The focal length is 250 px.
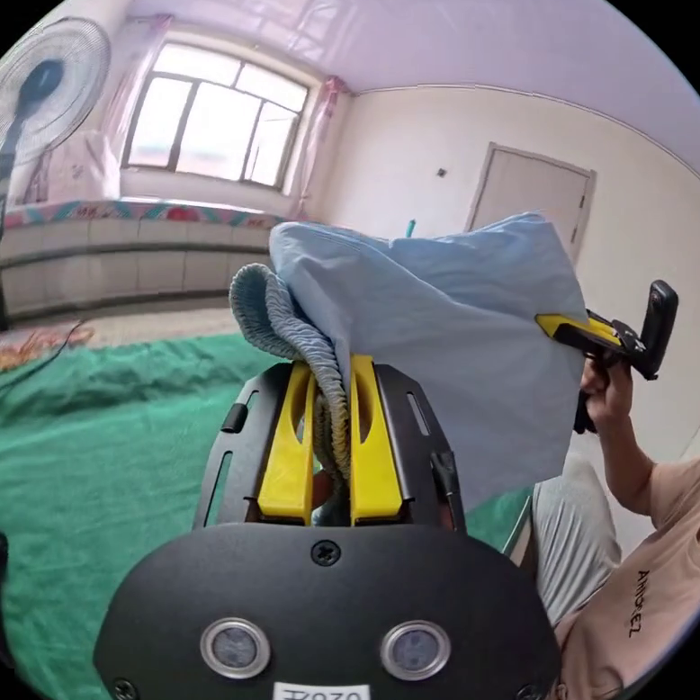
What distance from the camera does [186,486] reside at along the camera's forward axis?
0.410 metres

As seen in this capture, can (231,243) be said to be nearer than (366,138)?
Yes

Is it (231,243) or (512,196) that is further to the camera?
(512,196)

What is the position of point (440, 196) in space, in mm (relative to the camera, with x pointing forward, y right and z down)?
(3509, 1459, -2434)

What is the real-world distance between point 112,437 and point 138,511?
0.220 m

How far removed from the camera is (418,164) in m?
3.588

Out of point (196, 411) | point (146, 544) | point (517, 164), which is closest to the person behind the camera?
point (146, 544)

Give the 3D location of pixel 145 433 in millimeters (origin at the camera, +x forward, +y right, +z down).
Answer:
(474, -497, 199)

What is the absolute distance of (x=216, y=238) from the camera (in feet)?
5.373

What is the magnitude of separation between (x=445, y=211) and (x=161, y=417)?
4285 mm

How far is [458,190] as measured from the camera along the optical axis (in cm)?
330.2

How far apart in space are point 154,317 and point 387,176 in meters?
4.557

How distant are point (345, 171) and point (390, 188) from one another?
4.173ft

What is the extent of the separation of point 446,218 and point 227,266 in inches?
130.95

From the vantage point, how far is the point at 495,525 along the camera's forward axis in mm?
492

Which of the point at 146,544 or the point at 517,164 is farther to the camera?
the point at 517,164

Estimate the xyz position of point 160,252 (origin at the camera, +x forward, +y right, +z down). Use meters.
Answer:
(1.384, -1.294, -0.692)

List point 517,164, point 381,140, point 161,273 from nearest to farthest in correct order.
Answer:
point 161,273 < point 517,164 < point 381,140

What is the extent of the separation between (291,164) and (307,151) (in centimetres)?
41.6

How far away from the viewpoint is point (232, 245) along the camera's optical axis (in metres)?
1.760

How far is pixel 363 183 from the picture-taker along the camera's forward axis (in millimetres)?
4365

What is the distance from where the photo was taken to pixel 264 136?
3.854 metres

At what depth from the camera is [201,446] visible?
511mm
